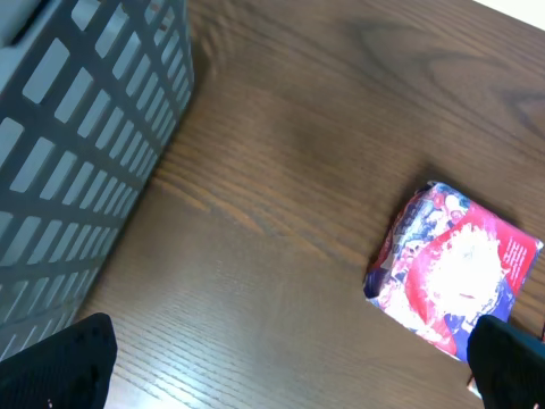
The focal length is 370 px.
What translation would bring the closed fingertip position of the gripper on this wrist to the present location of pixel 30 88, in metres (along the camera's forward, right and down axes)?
(0.067, -0.108, -0.084)

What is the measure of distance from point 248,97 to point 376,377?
0.320m

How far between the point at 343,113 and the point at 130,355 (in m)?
0.329

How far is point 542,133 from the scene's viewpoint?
40.6 centimetres

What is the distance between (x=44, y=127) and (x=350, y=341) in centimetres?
31.6

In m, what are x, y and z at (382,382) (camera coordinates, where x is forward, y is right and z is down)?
(0.361, 0.109, 0.177)

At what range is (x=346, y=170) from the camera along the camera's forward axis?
39.3 cm

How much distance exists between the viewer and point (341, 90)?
40.7cm

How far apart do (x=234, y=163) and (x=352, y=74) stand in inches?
6.56

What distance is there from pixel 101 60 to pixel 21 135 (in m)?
0.062

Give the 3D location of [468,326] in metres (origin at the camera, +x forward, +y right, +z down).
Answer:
(0.314, 0.173, 0.108)

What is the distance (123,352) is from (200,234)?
0.133 m

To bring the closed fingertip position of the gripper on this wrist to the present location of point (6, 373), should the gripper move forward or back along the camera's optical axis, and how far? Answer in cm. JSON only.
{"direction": "back", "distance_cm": 3.0}

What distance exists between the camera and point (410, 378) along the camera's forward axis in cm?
36.2

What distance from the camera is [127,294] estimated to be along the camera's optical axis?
0.367 metres

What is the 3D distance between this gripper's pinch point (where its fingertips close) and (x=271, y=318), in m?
0.284

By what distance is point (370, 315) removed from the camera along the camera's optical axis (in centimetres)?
37.0

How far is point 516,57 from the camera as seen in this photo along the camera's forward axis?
0.420 meters

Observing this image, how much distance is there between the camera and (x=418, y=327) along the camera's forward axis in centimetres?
32.1

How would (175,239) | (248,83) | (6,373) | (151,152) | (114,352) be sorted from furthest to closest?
1. (248,83)
2. (175,239)
3. (151,152)
4. (114,352)
5. (6,373)

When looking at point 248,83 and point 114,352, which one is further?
point 248,83

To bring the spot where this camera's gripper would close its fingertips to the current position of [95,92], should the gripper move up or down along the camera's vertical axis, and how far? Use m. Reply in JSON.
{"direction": "up", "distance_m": 0.096}

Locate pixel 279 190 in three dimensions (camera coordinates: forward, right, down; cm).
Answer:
(38.8, 0.8, -1.5)

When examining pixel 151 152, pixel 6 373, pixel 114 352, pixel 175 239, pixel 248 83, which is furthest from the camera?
pixel 248 83

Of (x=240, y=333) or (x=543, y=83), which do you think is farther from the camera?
(x=543, y=83)

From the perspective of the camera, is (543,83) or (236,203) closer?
(236,203)

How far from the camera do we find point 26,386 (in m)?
0.067
